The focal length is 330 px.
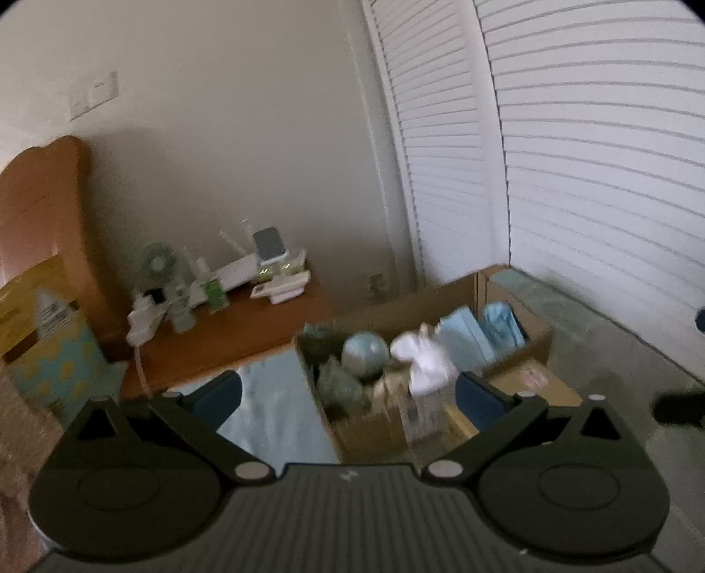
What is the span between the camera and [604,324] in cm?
31.7

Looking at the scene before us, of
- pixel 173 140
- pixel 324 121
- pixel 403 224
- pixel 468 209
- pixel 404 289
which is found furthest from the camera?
pixel 404 289

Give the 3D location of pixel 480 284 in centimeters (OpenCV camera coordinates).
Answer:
(15.3, -1.4, 36.6)

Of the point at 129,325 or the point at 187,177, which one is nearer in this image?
the point at 129,325

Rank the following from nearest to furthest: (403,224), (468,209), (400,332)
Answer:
(400,332), (468,209), (403,224)

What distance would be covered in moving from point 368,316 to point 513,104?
37.4 cm

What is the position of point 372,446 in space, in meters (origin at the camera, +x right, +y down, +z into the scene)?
(0.018, 0.122, 0.248)

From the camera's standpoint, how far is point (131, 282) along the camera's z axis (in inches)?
31.75

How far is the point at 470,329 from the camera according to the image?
0.30 m

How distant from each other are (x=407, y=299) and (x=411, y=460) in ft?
0.57

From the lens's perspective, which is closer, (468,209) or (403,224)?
(468,209)

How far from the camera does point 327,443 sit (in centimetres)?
29.2

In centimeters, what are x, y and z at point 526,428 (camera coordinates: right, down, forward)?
(4.7, 3.5, 7.3)

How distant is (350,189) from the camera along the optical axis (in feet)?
3.02

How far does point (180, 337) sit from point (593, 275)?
2.519 feet

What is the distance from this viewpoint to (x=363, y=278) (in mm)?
1048

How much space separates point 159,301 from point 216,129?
0.47 m

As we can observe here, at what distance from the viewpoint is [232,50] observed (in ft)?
2.16

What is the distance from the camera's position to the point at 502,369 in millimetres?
247

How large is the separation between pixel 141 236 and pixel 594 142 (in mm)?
1003

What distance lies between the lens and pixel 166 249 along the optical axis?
0.63 m

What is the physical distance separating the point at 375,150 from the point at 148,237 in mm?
690

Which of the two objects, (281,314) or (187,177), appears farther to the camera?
(187,177)
